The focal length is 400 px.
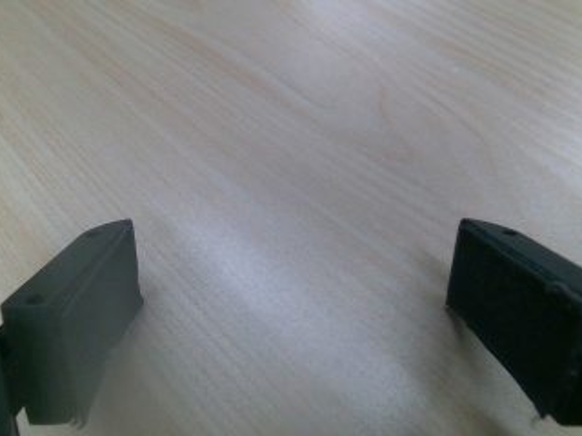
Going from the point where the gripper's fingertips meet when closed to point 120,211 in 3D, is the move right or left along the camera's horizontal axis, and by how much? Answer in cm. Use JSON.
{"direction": "left", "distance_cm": 4.9}

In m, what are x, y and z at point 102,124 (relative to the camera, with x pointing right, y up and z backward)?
(-0.063, 0.031, -0.127)

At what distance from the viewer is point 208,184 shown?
0.118 meters

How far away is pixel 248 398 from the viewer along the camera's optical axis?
0.090 meters

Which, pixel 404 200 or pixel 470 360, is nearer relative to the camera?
pixel 470 360

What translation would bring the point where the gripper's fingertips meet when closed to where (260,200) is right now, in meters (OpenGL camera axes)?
(-0.008, 0.011, -0.003)

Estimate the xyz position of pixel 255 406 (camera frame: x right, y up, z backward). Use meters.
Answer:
(-0.008, -0.043, -0.089)

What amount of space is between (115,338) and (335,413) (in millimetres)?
51

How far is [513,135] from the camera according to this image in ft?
0.440

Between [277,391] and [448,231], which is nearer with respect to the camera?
[277,391]

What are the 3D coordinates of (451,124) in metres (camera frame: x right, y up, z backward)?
(0.053, 0.031, -0.135)

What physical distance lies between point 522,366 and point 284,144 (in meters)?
0.085

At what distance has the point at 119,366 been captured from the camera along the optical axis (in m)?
0.091

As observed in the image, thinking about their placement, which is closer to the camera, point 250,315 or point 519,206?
point 250,315

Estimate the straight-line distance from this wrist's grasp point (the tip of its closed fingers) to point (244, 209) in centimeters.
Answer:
1.6

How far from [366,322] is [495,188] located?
0.060 metres

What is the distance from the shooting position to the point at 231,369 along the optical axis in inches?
3.64

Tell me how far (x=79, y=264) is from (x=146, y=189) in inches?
2.01

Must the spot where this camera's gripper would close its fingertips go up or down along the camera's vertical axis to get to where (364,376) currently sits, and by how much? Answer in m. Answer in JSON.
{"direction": "down", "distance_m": 0.031}

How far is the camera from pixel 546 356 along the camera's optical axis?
0.226 feet

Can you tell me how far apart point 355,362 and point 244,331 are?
0.028m

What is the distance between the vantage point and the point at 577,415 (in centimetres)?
6.7

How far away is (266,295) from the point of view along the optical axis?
0.102 m

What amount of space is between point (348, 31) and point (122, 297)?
0.130m

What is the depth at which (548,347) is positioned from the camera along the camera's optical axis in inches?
2.70
